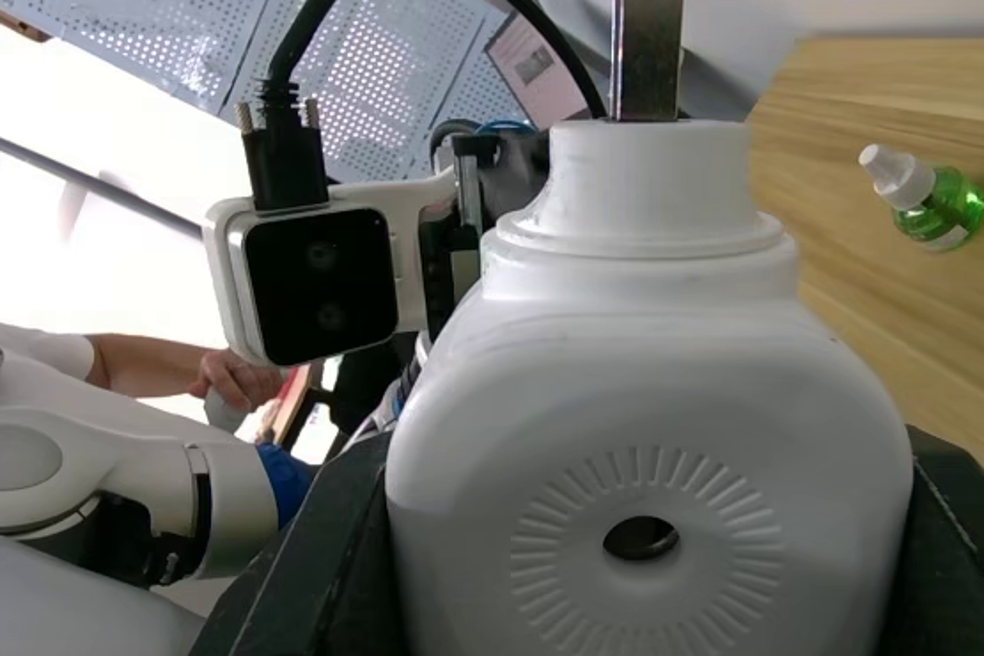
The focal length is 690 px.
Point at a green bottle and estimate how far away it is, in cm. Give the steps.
Location: (940, 206)
Opposite edges: (863, 150), (973, 233)
Apparent span = √((973 - 863)² + (233 - 150)²) = 138 px
True span ≈ 7.9 cm
Distance = focal length · true span / apparent span = 690 · 7.9 / 138 = 39.5 cm
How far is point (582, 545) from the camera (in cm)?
7.5
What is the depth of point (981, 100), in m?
0.420
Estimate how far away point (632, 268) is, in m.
0.069
